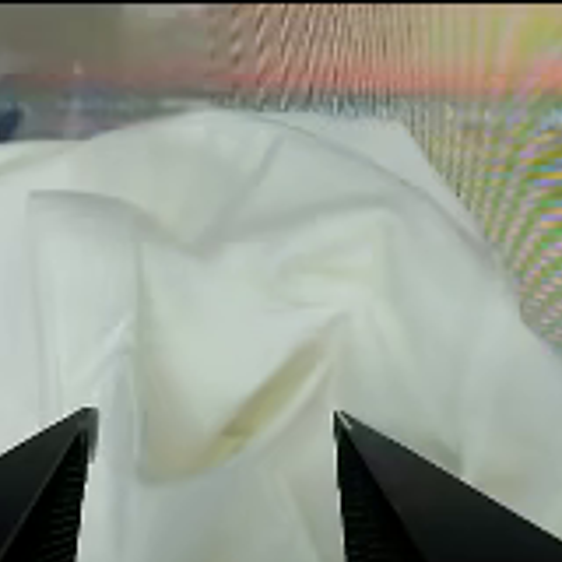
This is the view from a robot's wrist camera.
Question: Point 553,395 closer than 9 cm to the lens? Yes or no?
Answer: No

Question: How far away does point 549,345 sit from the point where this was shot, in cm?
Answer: 23 cm

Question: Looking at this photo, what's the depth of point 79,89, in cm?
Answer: 28 cm

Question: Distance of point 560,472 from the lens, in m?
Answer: 0.23 m

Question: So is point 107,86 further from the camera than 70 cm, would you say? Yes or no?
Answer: No

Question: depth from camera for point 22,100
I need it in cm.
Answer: 29 cm

